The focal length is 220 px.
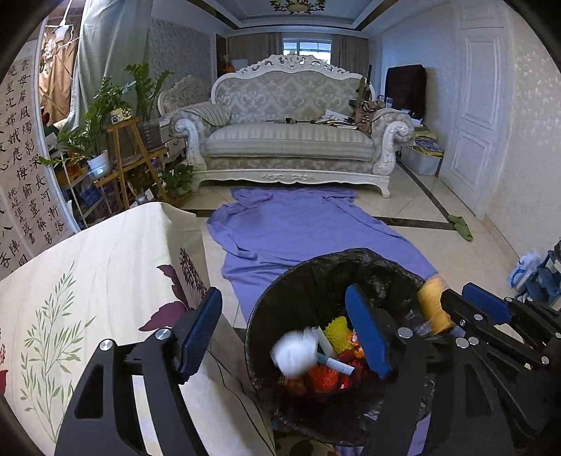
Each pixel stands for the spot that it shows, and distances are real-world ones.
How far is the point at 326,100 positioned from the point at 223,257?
166.3 centimetres

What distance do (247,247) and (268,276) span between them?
228mm

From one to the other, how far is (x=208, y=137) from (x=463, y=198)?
2.432 metres

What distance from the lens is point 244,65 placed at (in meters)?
3.871

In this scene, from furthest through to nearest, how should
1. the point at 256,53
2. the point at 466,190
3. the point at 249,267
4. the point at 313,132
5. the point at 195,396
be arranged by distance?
1. the point at 256,53
2. the point at 466,190
3. the point at 313,132
4. the point at 249,267
5. the point at 195,396

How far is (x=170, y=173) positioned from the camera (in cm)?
137.7

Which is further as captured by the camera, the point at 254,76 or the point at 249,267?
the point at 254,76

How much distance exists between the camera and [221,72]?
3693 millimetres

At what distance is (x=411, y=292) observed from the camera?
280 mm

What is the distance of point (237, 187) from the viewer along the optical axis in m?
1.674

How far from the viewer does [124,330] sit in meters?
0.148

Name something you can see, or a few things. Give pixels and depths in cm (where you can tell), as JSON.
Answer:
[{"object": "purple sheet", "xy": [298, 228], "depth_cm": 126.3}, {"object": "bottle", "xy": [433, 305]}, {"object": "floral cloth", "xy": [88, 263]}, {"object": "wooden plant stand", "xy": [130, 151], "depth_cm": 102.6}, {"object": "black-lined trash bin", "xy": [316, 259], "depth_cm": 31.6}, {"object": "white crumpled wad", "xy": [293, 354]}]

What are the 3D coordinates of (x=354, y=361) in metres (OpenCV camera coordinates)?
(0.116, 0.206, 0.294)

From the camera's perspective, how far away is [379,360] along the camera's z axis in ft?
0.220

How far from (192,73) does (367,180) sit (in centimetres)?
369.5

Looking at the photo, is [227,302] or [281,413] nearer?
[281,413]

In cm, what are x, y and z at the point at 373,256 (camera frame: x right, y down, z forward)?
(14.0, 3.2, 31.4)

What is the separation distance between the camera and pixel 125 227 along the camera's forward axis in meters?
0.277
